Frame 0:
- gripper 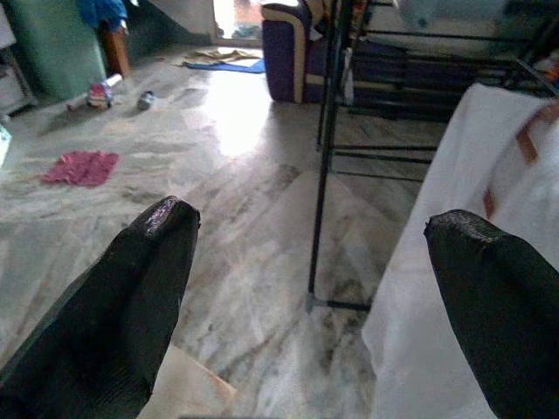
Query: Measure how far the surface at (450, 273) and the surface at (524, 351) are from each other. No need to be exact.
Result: Best guess: 1 in.
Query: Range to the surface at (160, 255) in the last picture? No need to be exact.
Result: 3 in, roughly.
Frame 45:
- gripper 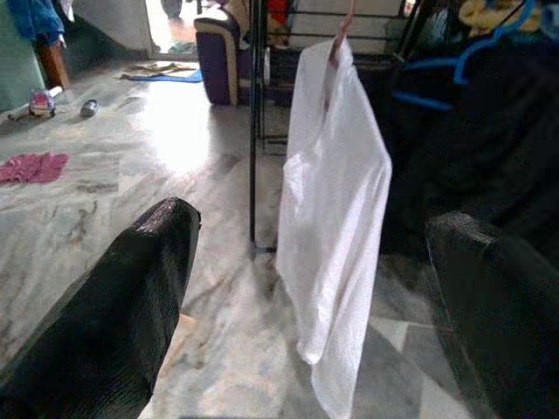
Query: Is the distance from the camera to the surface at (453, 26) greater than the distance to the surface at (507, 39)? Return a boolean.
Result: True
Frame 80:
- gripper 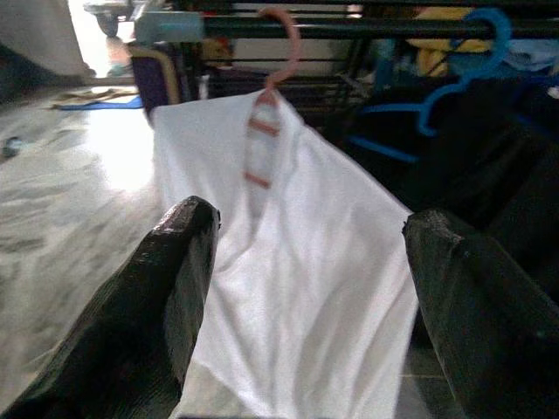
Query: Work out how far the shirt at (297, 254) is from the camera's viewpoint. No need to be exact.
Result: Estimated at 17 in.
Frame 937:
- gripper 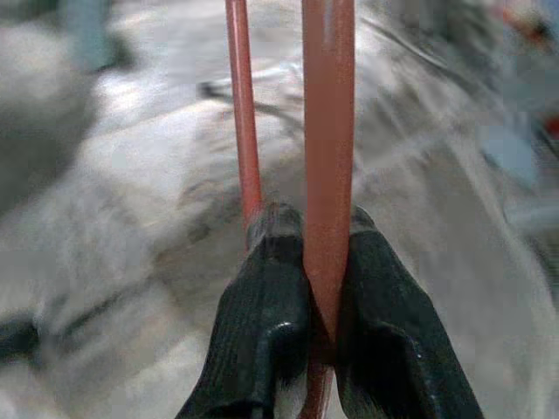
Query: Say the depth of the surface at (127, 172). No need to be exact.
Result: Roughly 31 in from the viewpoint.
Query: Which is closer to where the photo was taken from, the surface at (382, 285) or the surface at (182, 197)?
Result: Going with the surface at (382, 285).
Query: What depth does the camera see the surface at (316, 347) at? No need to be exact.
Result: The surface at (316, 347) sits about 3 in away.
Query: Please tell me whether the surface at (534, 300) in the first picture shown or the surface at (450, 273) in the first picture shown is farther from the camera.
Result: The surface at (450, 273) in the first picture shown is the farther one.
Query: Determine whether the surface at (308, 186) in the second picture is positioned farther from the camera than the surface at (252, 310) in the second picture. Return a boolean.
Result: False
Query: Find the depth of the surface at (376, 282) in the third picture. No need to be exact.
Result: That's 15 in.
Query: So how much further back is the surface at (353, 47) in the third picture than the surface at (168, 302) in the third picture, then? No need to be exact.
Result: Just about 45 in.
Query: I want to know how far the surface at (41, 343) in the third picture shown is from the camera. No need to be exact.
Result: 38 in.
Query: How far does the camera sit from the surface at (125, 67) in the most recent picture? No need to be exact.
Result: The camera is 34 in from the surface at (125, 67) in the most recent picture.
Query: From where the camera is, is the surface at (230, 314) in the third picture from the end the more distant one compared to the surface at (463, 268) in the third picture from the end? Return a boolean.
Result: True
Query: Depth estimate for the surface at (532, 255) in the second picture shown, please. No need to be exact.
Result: It's 3 in away.
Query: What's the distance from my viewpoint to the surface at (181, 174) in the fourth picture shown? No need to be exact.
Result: Its depth is about 33 in.
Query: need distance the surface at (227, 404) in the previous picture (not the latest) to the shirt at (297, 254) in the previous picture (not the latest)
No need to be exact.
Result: Approximately 24 in.
